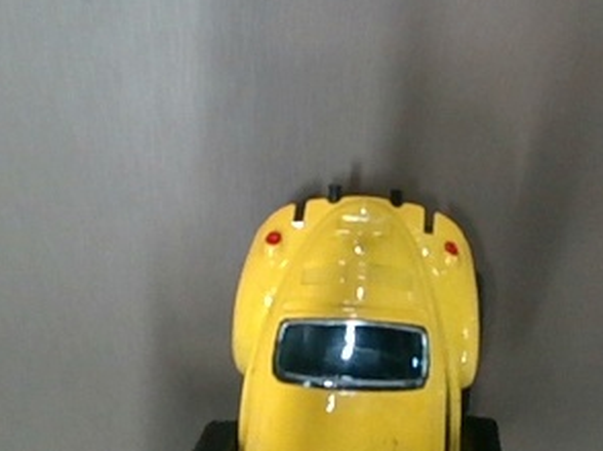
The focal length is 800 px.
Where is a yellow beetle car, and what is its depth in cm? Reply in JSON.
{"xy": [357, 296], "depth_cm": 14.2}
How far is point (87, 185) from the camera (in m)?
0.163
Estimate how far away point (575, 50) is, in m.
0.160
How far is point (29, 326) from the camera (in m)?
0.170
